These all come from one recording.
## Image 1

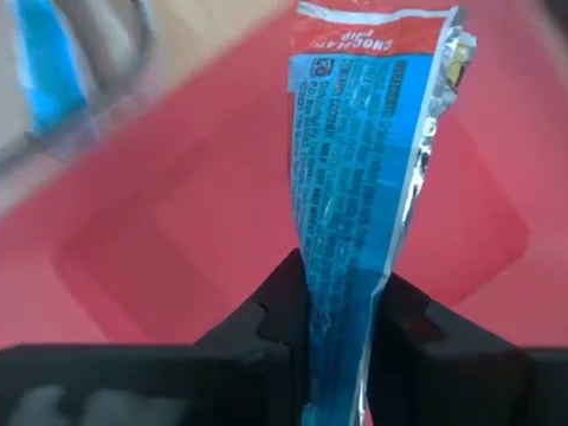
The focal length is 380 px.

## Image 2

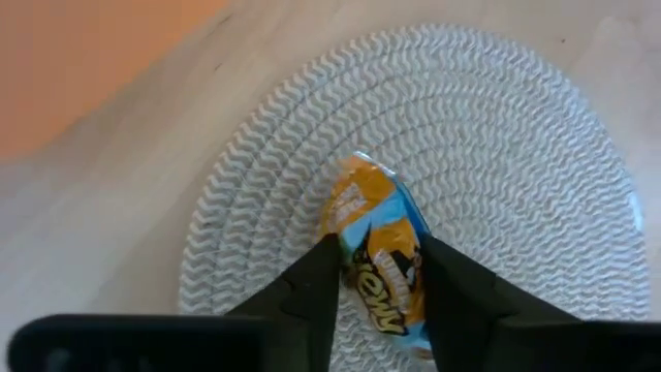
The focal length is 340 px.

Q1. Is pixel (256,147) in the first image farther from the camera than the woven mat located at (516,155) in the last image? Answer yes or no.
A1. Yes.

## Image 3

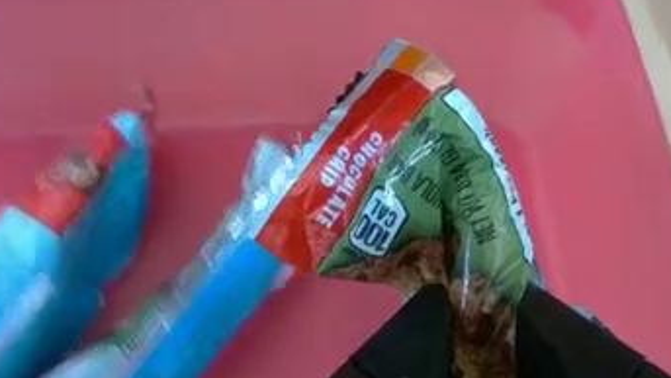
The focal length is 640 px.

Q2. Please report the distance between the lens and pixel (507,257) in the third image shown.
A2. 0.100 m.

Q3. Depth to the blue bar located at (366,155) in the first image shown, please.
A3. 0.072 m.

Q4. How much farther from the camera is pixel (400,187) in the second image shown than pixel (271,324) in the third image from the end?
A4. 0.035 m.

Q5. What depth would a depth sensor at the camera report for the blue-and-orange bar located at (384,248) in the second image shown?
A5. 0.092 m.

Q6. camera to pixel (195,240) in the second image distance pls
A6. 0.110 m.

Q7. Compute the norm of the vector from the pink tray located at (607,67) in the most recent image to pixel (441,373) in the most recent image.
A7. 0.119 m.

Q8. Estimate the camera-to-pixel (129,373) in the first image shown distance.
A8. 0.032 m.

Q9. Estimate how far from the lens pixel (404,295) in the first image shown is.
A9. 0.078 m.

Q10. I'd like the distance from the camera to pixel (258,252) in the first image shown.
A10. 0.194 m.

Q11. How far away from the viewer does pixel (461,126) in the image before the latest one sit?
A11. 0.137 m.

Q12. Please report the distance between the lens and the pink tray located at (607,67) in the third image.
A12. 0.163 m.

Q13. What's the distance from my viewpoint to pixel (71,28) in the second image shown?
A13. 0.105 m.

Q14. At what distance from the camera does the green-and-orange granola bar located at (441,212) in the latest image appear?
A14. 0.107 m.

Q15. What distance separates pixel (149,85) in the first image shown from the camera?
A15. 0.188 m.

